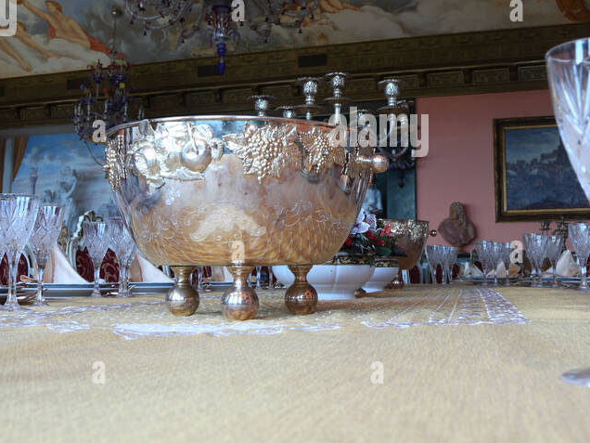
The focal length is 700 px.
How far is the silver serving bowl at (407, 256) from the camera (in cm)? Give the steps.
Endpoints: (388, 218), (401, 286)
Actual size ~ 23.0 cm
Apparent size = sqrt((401 - 388)**2 + (286 - 218)**2) = 69 px
Distance = focal length * actual size / apparent size = 700 * 23.0 / 69 = 233.3 cm
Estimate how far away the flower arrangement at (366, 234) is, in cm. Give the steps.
Endpoints: (374, 214), (352, 256)
Actual size ~ 13.3 cm
Apparent size = sqrt((374 - 352)**2 + (256 - 214)**2) = 47 px
Distance = focal length * actual size / apparent size = 700 * 13.3 / 47 = 198.1 cm
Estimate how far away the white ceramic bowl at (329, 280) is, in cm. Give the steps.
Endpoints: (272, 272), (373, 272)
Actual size ~ 23.4 cm
Apparent size = 373 - 272 = 101 px
Distance = focal length * actual size / apparent size = 700 * 23.4 / 101 = 162.2 cm
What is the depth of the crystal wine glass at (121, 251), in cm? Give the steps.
Endpoints: (115, 218), (128, 295)
Actual size ~ 20.6 cm
Apparent size = sqrt((128 - 115)**2 + (295 - 218)**2) = 78 px
Distance = focal length * actual size / apparent size = 700 * 20.6 / 78 = 184.9 cm
